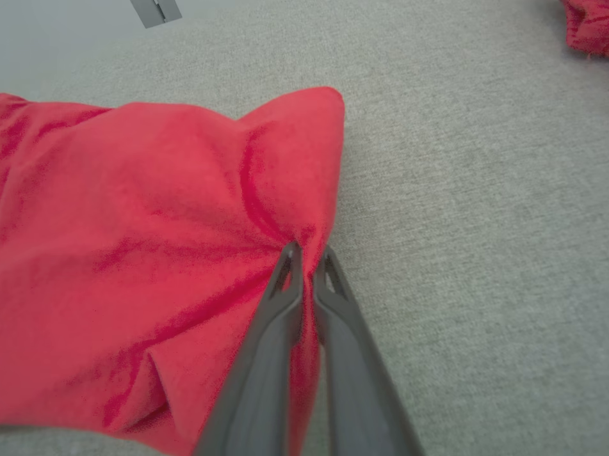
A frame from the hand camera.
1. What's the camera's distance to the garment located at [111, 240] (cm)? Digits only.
11.9
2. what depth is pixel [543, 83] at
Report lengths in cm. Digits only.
16.3
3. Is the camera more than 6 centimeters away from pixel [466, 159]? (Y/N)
Y
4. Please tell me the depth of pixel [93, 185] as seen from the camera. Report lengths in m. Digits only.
0.128
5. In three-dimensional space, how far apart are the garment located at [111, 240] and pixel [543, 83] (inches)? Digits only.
8.6
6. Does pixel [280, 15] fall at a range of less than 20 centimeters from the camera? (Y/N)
N
